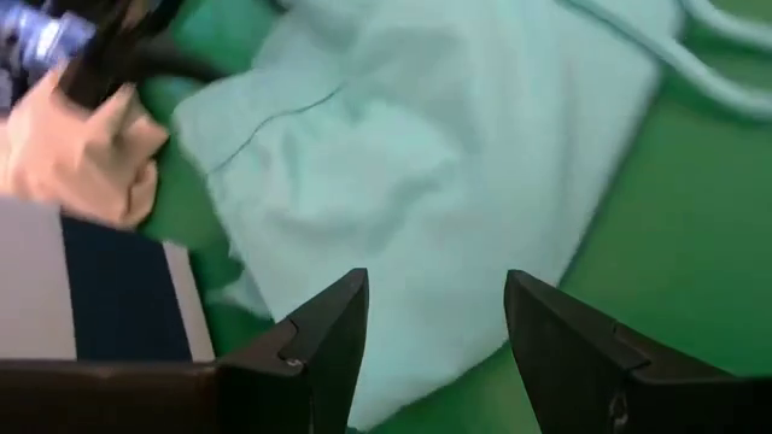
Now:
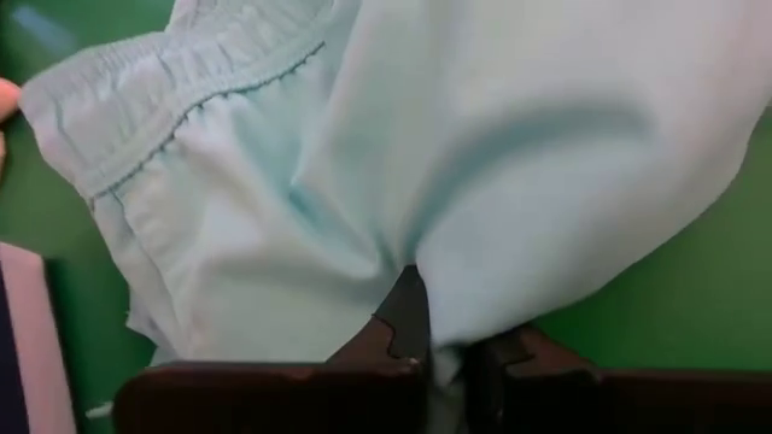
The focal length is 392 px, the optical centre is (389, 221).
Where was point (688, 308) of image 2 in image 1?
[596, 278]
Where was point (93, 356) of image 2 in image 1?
[219, 321]
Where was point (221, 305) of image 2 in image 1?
[296, 283]
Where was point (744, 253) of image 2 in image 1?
[635, 239]
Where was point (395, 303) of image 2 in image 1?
on the gripper
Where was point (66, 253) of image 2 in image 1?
[198, 252]
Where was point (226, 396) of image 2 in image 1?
on the gripper
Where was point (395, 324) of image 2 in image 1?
on the gripper
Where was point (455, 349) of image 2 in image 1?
on the gripper
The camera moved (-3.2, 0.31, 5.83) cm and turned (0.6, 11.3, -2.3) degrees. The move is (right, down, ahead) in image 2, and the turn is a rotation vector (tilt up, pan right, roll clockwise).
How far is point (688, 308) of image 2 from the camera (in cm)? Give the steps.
Same point in image 1: (596, 278)
Lens distortion: small
Without the rotation = (596, 278) rotated by (-0.6, -11.3, 2.3) degrees = (503, 284)
Disparity in x = 503 - 688 = -185 px
Pixels from centre = 503 - 389 = 114 px
Depth = (focal length * move right - pixels from centre * move ahead) / disparity = (392 * (-3.2) - 114 * 5.83) / (-185) = (-1254.4 - 664.62) / (-185) = -1919.02 / (-185) = 10.4 cm
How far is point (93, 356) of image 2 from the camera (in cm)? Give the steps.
Same point in image 1: (219, 321)
Lens distortion: small
Without the rotation = (219, 321) rotated by (-0.6, -11.3, 2.3) degrees = (112, 328)
Disparity in y = 328 - 356 = -28 px
Pixels from centre = 328 - 221 = 107 px
Depth = (focal length * move down - pixels from centre * move ahead) / disparity = (392 * 0.31 - 107 * 5.83) / (-28) = (121.52 - 623.81) / (-28) = -502.29 / (-28) = 17.9 cm
